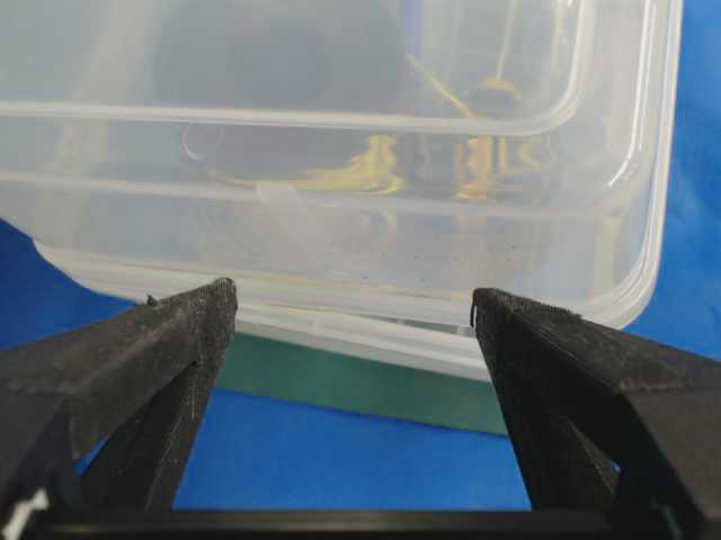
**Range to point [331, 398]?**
30 centimeters

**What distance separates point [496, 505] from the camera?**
28 centimeters

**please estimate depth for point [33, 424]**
9 centimeters

